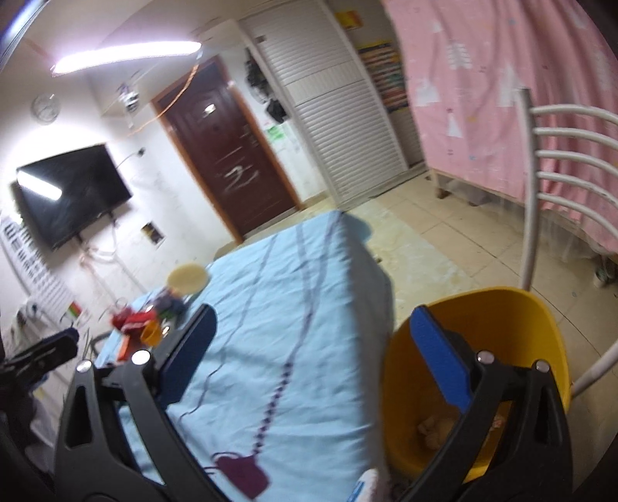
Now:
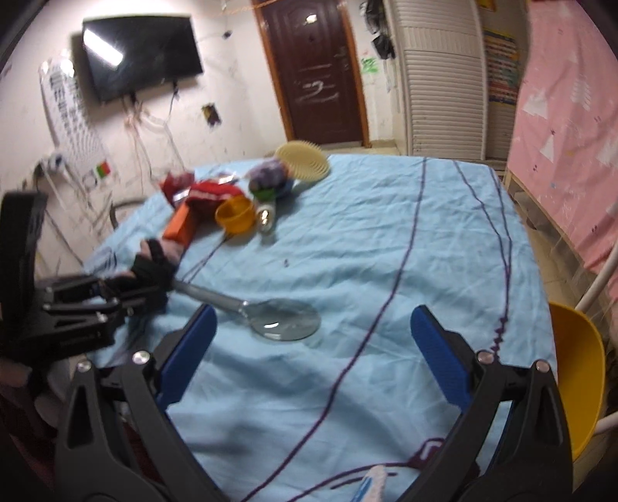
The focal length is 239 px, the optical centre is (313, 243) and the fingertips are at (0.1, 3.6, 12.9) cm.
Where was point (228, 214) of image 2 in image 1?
[149, 335]
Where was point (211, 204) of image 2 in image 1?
[138, 330]
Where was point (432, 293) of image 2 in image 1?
[242, 357]
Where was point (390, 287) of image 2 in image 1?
[220, 360]
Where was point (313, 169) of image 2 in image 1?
[194, 283]
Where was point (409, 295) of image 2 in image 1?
[231, 362]
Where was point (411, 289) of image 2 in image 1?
[232, 358]
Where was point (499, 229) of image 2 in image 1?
[313, 280]
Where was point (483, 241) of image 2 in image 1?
[293, 300]
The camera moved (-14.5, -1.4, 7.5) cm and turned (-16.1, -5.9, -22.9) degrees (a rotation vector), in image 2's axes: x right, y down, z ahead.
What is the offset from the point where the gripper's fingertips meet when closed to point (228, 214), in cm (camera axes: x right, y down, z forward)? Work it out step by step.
Match in image 1: (149, 335)
Lens distortion: too large to triangulate
Depth ≈ 23.8 cm
Right of the camera ≈ -8.8 cm
Down from the camera ≈ -3.0 cm
From the fingertips = (right, down, depth) − fingertips = (-8.8, -3.0, 23.8) − (0.1, 3.6, 12.9) = (-8.9, -6.6, 10.9) cm
Is that point where the fingertips would close? no
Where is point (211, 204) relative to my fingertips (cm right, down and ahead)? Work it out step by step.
Match in image 1: (138, 330)
Lens distortion: too large to triangulate
Depth ≈ 24.8 cm
Right of the camera ≈ -11.4 cm
Down from the camera ≈ -4.4 cm
From the fingertips = (right, down, depth) − fingertips = (-11.4, -4.4, 24.8) − (0.1, 3.6, 12.9) = (-11.5, -8.0, 11.9) cm
Is that point where the fingertips would close? no
